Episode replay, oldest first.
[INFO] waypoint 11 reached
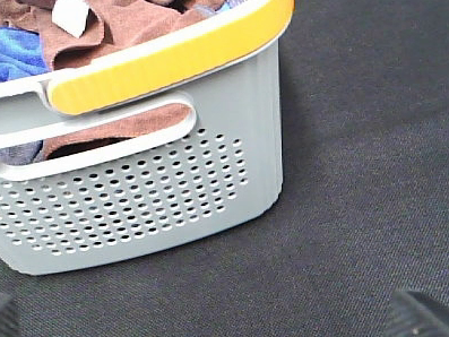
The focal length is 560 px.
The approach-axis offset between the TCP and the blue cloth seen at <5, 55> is 39.9 centimeters.
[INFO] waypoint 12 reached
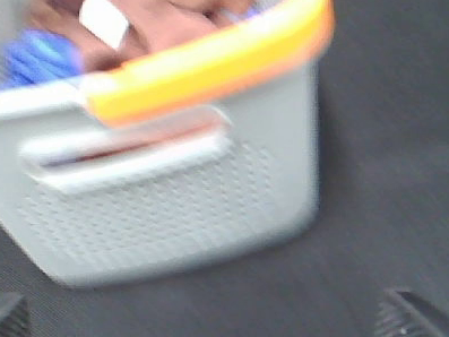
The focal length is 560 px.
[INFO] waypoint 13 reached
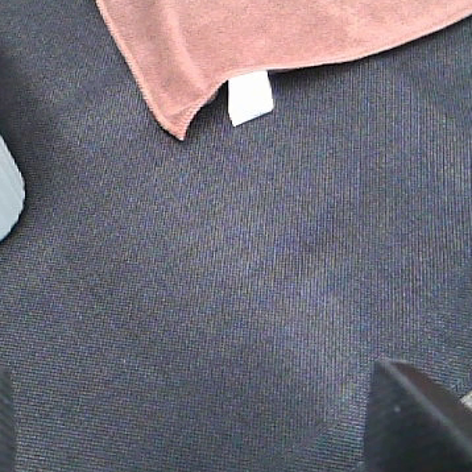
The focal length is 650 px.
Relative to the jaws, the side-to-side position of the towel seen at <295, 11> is 8.1 centimeters right.
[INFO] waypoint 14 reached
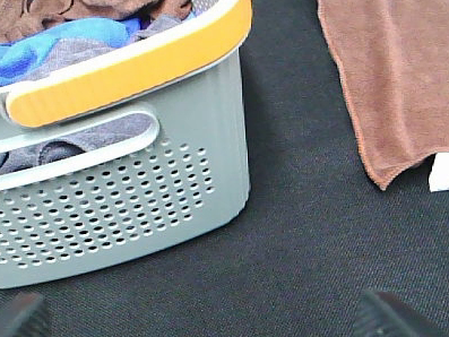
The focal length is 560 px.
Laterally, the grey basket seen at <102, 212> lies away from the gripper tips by 6.2 centimeters left.
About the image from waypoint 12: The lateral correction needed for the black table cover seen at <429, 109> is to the right.
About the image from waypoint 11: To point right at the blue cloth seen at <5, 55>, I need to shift 16.5 centimeters left and 0.4 centimeters up.
